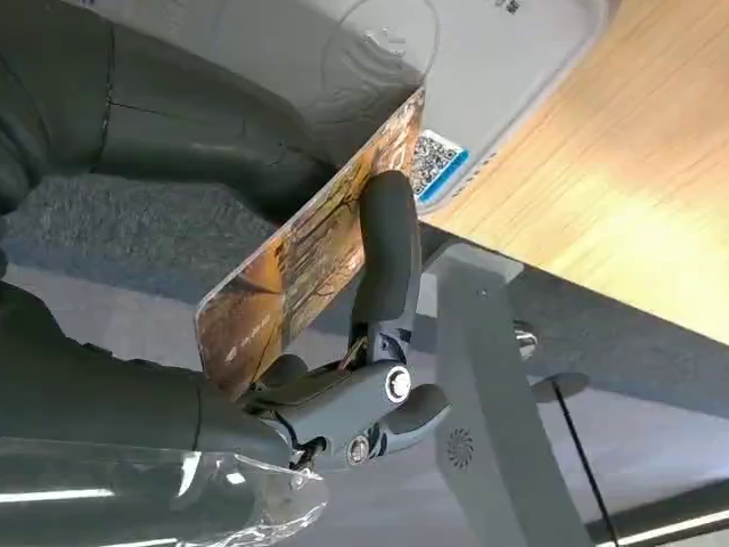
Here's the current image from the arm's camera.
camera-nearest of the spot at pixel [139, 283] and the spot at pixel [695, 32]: The spot at pixel [695, 32]
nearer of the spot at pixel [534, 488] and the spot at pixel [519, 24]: The spot at pixel [519, 24]
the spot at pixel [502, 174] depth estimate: 0.199 meters
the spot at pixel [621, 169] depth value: 0.208 meters
